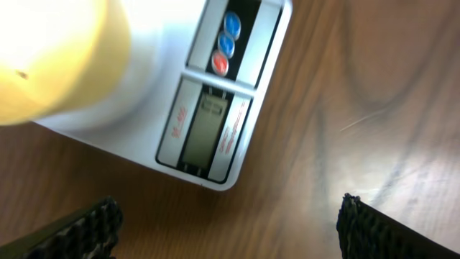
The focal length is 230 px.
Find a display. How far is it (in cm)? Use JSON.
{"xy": [211, 108], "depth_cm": 17.3}
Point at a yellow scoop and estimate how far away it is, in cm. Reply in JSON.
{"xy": [65, 36], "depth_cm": 16.9}
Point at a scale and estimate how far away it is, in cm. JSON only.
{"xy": [173, 121], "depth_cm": 17.3}
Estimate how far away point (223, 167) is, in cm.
17.3
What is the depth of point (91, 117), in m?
0.167
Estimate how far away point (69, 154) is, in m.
0.207
